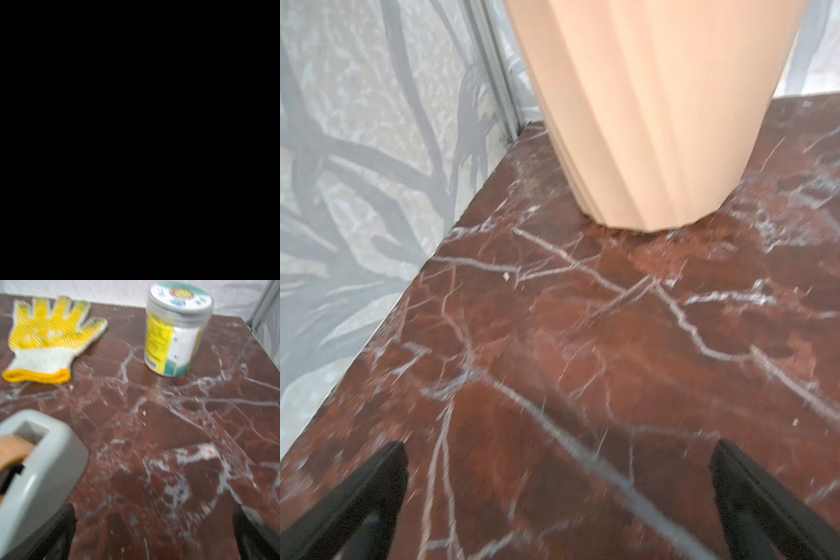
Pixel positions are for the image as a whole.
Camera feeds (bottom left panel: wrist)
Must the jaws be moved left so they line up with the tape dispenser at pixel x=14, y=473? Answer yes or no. yes
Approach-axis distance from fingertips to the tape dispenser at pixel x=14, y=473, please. 12 millimeters
